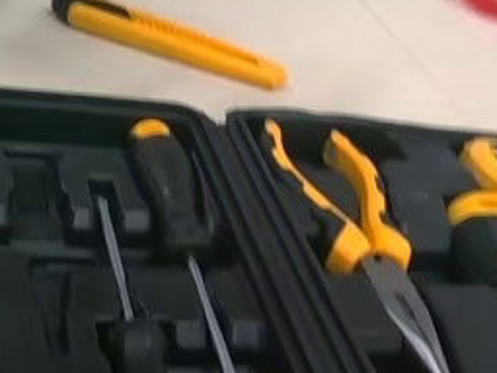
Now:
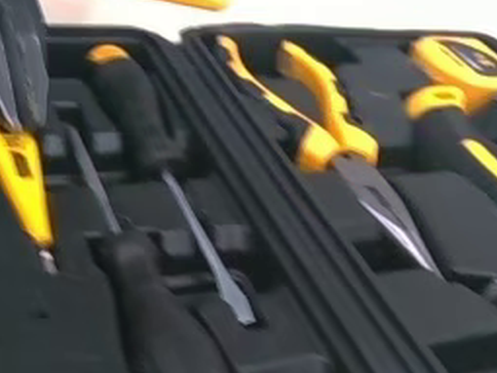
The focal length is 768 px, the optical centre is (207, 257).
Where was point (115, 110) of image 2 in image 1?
[149, 187]
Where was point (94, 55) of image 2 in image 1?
[137, 129]
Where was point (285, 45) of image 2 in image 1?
[333, 135]
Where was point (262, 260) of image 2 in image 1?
[273, 362]
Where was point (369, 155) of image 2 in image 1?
[401, 259]
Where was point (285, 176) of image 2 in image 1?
[309, 274]
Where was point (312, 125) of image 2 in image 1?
[346, 222]
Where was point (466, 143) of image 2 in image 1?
out of view
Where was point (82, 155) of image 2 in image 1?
[108, 231]
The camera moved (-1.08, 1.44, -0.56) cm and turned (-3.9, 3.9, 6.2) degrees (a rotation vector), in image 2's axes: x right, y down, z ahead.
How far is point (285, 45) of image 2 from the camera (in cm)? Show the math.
Match in image 1: (333, 135)
Lens distortion: small
With the camera's turn undone = (333, 135) rotated by (3.9, -3.9, -6.2) degrees = (264, 72)
Shift in y = 72 − 45 = 27 px
Pixels from centre = 72 − 257 = -185 px
Depth = (focal length × move down − pixels from centre × move ahead) ÷ shift = (768 × 1.44 − (-185) × (-0.56)) ÷ 27 = (1105.92 − 103.6) ÷ 27 = 1002.32 ÷ 27 = 37.1 cm
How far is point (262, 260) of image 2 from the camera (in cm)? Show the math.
Match in image 1: (273, 362)
Lens distortion: small
With the camera's turn undone = (273, 362) rotated by (3.9, -3.9, -6.2) degrees = (228, 304)
Shift in y = 304 − 260 = 44 px
Pixels from centre = 304 − 257 = 47 px
Depth = (focal length × move down − pixels from centre × move ahead) ÷ shift = (768 × 1.44 − 47 × (-0.56)) ÷ 44 = (1105.92 − (-26.32)) ÷ 44 = 1132.24 ÷ 44 = 25.7 cm
